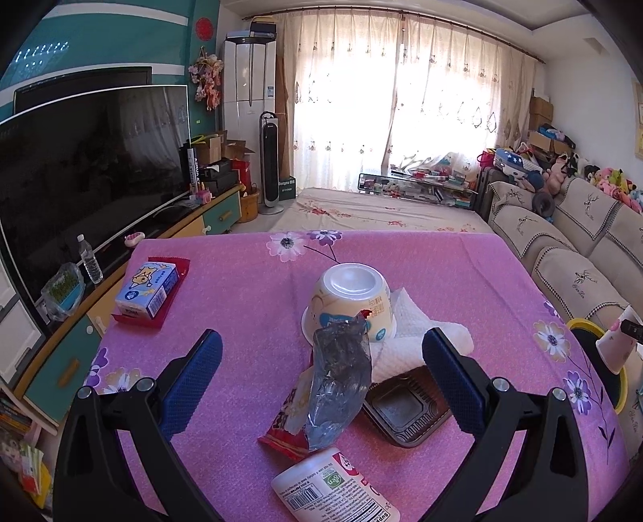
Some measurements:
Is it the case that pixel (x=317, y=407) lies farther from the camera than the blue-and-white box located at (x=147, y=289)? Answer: no
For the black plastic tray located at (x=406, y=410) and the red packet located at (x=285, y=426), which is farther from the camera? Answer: the black plastic tray
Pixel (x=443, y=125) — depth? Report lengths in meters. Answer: 2.153 m
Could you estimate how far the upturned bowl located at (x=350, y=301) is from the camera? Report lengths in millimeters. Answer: 197 mm
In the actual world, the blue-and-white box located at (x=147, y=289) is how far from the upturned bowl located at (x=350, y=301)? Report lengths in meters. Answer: 0.218 m
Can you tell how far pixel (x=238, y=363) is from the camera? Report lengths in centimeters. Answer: 19.7 cm
